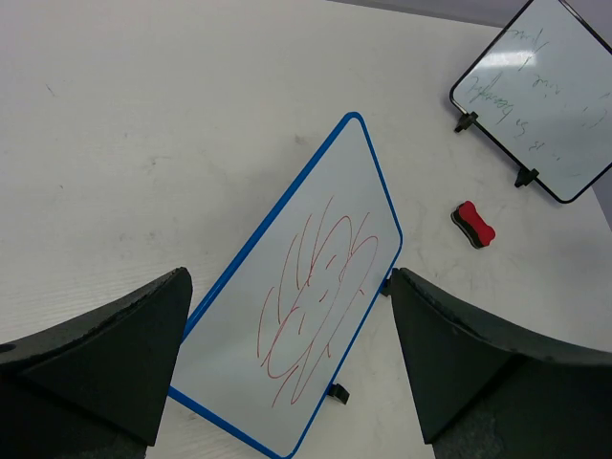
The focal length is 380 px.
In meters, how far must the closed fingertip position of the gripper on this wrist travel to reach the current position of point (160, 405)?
0.063

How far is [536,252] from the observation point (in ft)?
2.074

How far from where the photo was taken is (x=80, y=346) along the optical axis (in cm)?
7.7

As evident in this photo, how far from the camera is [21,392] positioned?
0.060 meters

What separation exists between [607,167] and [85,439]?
81.5cm

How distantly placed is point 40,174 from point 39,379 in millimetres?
398

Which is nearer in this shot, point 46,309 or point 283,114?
point 46,309

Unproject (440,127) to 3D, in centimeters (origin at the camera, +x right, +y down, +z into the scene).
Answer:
(23.1, -18.0, 63.4)

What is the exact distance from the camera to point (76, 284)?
1.198 feet

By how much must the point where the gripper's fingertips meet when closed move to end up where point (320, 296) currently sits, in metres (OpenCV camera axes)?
(0.021, 0.044, 0.218)

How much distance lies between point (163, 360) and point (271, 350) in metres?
0.209

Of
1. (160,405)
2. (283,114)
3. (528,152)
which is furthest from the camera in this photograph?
(528,152)

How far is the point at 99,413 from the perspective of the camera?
83mm

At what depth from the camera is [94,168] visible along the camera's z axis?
40.4 cm

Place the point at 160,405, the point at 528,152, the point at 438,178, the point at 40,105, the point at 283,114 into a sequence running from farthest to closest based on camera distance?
1. the point at 528,152
2. the point at 438,178
3. the point at 283,114
4. the point at 40,105
5. the point at 160,405

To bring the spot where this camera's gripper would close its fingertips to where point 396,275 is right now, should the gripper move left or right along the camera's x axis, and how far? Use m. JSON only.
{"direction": "right", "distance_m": 0.041}

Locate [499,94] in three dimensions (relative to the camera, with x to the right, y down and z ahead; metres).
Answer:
(0.326, -0.233, 0.622)

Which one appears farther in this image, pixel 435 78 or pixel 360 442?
pixel 435 78

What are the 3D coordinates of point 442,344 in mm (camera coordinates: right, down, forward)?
(36, 29, 97)

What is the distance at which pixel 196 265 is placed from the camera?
41.4cm

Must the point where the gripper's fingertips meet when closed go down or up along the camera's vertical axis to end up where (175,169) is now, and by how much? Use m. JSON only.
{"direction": "up", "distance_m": 0.092}

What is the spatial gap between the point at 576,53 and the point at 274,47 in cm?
47.9

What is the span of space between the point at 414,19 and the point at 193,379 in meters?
0.721

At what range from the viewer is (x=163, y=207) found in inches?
16.52

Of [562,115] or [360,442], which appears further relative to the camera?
[562,115]

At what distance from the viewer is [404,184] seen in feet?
1.851

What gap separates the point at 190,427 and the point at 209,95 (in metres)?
0.388
